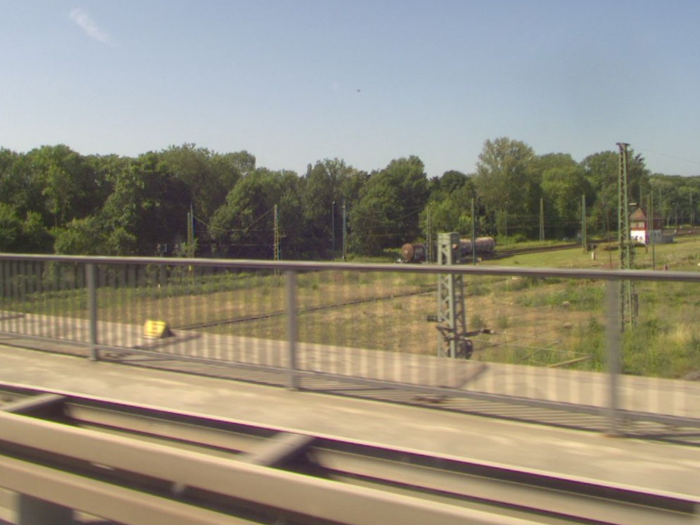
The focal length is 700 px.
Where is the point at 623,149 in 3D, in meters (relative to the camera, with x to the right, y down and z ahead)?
(20.31, -8.18, 54.24)

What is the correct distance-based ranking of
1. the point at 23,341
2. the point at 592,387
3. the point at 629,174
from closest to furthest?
the point at 23,341 < the point at 592,387 < the point at 629,174

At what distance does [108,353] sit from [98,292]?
67cm

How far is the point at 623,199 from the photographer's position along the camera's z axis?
54.7 meters

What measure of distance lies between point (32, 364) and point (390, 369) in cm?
3834

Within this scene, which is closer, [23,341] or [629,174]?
[23,341]

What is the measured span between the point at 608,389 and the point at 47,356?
1461 inches

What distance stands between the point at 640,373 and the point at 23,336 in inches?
1589

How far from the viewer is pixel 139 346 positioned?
719cm

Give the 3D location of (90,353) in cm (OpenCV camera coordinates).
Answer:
(-274, 92, 710)

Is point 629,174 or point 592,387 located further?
point 629,174

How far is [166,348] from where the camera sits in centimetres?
731

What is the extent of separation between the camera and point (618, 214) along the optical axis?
178 feet

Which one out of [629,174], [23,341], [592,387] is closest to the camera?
[23,341]

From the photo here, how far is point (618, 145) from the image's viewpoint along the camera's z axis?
53.4 m

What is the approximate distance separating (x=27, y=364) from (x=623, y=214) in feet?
176

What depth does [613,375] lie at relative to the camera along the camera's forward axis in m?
41.3

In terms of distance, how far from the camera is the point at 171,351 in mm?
7153

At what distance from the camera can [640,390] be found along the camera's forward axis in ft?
130

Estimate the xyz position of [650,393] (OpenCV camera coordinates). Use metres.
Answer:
(15.66, 6.57, 38.67)

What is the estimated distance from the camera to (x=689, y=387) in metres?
41.3

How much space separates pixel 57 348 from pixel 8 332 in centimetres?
62
